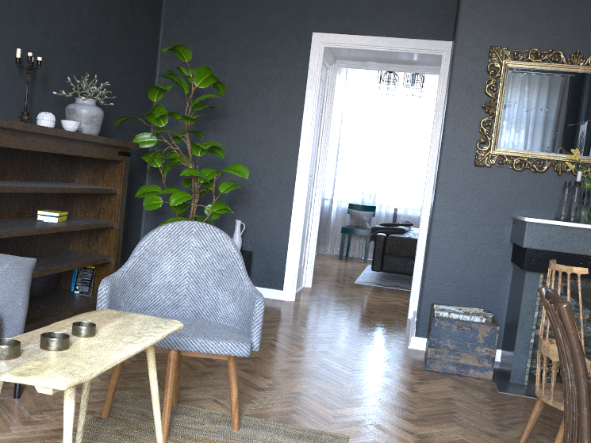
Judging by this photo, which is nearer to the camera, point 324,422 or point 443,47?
point 324,422

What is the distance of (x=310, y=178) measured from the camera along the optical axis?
6654 mm

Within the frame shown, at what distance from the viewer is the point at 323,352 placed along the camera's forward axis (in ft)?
14.3

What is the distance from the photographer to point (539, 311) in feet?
15.0

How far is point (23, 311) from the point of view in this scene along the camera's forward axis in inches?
111

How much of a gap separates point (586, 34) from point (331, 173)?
6.22m

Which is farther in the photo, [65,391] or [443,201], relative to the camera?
[443,201]

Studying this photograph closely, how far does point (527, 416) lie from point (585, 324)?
1270 mm

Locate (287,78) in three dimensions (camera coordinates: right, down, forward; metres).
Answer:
(-0.07, -1.21, 6.02)

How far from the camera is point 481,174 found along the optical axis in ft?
15.3

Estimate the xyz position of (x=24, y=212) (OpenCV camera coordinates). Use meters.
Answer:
(-1.68, -0.05, 4.30)

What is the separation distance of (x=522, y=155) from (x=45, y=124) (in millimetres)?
2956

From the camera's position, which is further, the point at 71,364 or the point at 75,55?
the point at 75,55

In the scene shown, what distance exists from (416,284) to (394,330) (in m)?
0.66

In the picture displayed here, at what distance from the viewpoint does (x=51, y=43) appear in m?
4.48

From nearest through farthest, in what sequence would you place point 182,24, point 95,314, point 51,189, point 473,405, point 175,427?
point 95,314 → point 175,427 → point 473,405 → point 51,189 → point 182,24

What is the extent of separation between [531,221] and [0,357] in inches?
125

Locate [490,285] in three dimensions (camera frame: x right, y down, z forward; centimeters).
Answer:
(128, 42, 468)

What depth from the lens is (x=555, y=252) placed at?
404cm

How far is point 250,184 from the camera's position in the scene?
20.0 ft

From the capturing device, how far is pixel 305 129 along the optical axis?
5965 mm

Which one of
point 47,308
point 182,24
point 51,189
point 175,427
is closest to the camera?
point 175,427

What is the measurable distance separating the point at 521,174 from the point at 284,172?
6.93 ft
